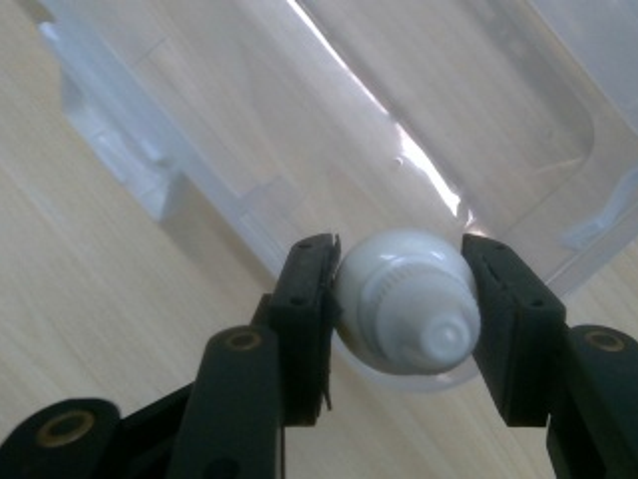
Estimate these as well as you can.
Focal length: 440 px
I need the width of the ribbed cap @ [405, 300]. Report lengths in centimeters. About 2.8 centimeters
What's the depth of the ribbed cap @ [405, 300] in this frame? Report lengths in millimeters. About 76 millimeters
